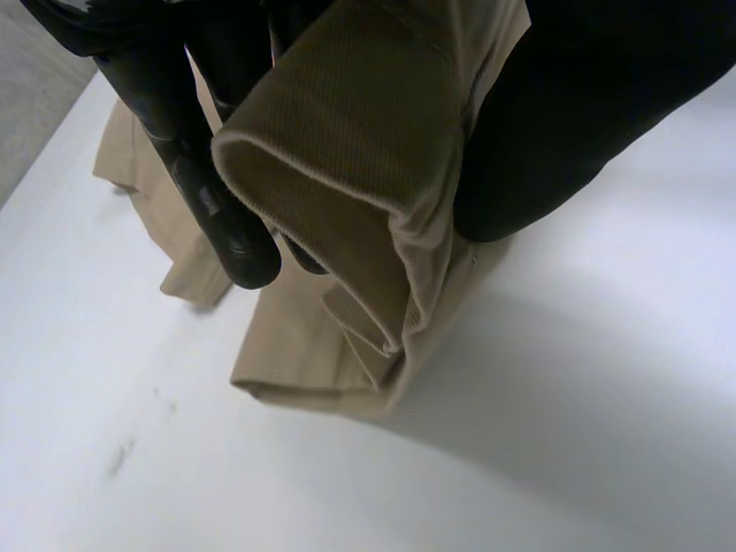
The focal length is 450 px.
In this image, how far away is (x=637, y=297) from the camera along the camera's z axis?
0.214 meters

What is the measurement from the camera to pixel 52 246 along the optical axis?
498mm

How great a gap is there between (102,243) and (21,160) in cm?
36.4

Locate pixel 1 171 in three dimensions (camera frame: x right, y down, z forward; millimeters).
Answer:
(-533, -157, 649)

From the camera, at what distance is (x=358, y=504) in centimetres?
22.8

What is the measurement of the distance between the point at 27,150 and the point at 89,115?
13.0 cm

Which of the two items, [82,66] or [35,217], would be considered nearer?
[35,217]

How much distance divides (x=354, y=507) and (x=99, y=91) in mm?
687

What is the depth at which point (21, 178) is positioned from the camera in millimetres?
662

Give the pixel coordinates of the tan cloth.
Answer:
[368, 150]

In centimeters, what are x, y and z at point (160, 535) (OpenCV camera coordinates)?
(-12.4, 15.2, 26.7)

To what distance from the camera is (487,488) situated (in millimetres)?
208

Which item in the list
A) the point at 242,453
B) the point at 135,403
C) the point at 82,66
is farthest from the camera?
the point at 82,66

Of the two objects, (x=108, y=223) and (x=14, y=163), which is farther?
(x=14, y=163)

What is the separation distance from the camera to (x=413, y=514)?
0.216 m

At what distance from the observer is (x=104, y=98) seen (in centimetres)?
62.3

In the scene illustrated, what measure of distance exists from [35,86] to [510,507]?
2.638 ft

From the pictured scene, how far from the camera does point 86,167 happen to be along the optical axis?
0.543m
